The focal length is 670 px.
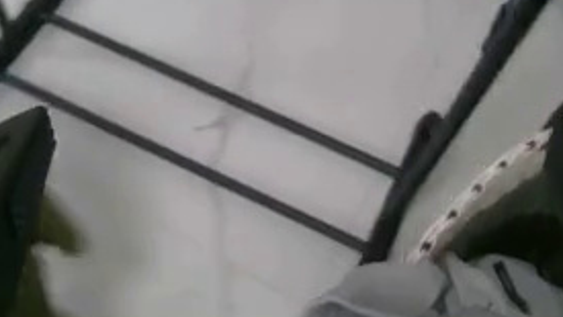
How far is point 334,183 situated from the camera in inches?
42.82

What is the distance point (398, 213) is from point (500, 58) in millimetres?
400

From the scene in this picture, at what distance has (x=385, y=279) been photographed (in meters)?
0.560

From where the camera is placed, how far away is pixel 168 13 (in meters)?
1.214

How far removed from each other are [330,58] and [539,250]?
0.476 meters

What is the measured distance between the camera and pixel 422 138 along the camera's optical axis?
110.6 cm

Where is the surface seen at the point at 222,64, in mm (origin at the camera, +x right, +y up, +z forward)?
(-109, 168, 1172)

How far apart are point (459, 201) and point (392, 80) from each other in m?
0.612

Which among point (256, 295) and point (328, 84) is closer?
point (256, 295)

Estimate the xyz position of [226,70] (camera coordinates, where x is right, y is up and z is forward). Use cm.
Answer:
(-10.1, 15.6, 116.8)

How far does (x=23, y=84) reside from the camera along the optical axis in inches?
43.93

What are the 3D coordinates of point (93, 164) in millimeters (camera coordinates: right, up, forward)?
(-310, -10, 1069)

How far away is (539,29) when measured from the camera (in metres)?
1.264

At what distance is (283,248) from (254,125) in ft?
0.720

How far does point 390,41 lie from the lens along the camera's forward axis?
4.016ft

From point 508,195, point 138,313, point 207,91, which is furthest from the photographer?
point 207,91

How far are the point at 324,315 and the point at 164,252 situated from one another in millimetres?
504

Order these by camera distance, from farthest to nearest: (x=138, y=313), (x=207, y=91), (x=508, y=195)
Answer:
1. (x=207, y=91)
2. (x=138, y=313)
3. (x=508, y=195)

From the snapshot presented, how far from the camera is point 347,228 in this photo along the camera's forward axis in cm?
105.5

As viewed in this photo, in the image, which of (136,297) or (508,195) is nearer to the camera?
(508,195)

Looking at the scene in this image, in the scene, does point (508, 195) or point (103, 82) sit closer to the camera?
point (508, 195)

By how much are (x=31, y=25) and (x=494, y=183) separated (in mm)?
869

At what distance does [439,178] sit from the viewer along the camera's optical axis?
1105 mm
